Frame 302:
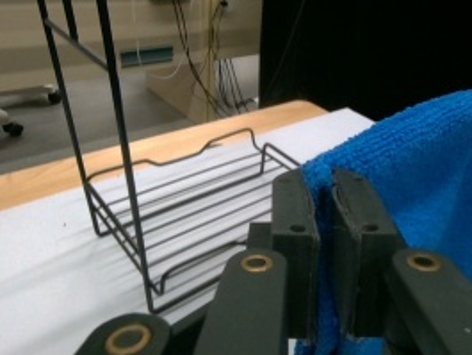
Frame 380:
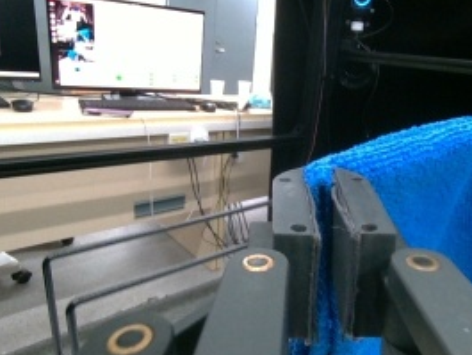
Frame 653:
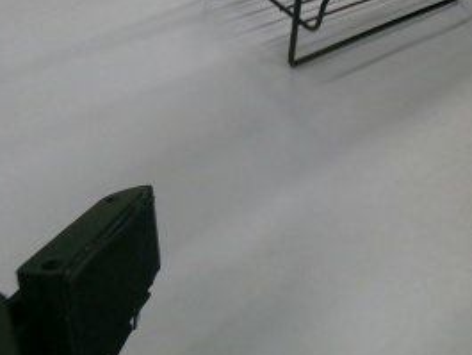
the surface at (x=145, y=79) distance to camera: 25.1 cm
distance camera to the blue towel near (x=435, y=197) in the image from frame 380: 14.7 cm
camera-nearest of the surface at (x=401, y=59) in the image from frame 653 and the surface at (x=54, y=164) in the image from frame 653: the surface at (x=54, y=164) in the image from frame 653
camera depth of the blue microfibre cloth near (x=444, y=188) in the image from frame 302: 15.3 cm
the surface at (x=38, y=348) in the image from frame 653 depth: 6.6 cm
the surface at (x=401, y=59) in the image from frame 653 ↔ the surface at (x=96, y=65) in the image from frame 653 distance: 21.1 cm
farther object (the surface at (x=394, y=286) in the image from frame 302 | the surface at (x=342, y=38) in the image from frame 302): the surface at (x=342, y=38) in the image from frame 302
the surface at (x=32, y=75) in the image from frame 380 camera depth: 157.9 cm
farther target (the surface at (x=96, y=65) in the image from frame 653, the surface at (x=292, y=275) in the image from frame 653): the surface at (x=96, y=65) in the image from frame 653
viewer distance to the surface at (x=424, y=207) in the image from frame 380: 14.4 cm
